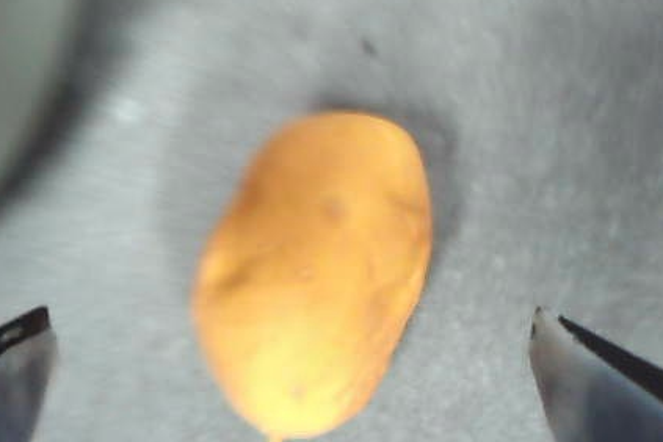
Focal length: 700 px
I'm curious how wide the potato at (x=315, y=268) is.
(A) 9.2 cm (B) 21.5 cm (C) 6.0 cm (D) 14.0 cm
(C)
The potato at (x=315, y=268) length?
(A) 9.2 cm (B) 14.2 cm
(A)
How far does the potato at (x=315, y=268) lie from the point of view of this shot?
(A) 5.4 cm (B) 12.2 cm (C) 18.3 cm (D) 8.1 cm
(C)
